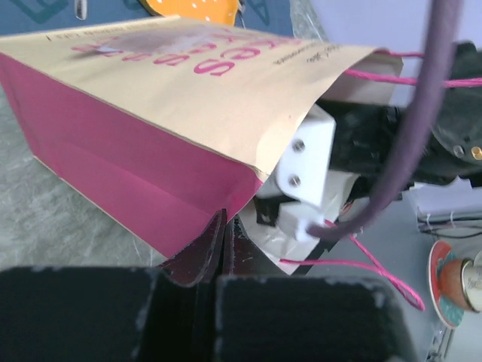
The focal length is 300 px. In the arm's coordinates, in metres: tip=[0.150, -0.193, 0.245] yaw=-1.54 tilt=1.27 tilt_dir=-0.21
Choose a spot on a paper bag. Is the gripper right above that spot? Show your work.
Paper bag: at (166, 128)
Where the gripper would land: (188, 228)
Offset right in the image ≈ -0.039 m
Offset up in the image ≈ 0.034 m
Image right, in the arm's axes = (cos(yaw), sin(yaw)) = (cos(-1.54), sin(-1.54)) = (0.031, -1.000)
Image up, in the arm's axes = (-sin(yaw), cos(yaw)) = (1.000, 0.031)
Move = offset right × image right + offset up × image up = -0.039 × (0.031, -1.000) + 0.034 × (1.000, 0.031) = (0.033, 0.040) m
Goal = tip + move = (0.150, -0.193) + (0.033, 0.040) = (0.183, -0.153) m
Distance to move = √(0.033² + 0.040²) = 0.052 m
Lined up (within 0.02 m)? 0.052 ≥ 0.02, so no
